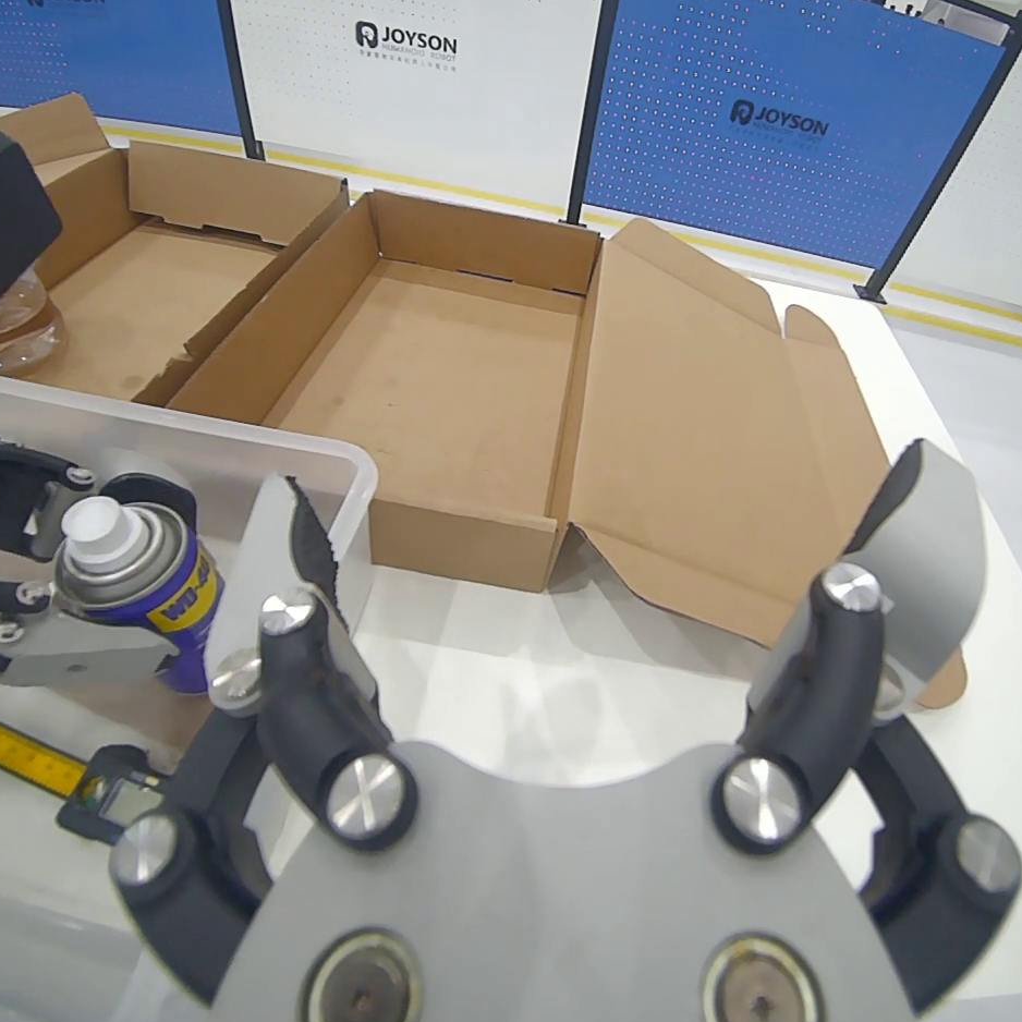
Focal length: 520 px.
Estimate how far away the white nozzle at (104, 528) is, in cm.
16.9
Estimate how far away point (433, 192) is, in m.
2.319
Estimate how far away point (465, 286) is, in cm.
48.8
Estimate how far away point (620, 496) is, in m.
0.277
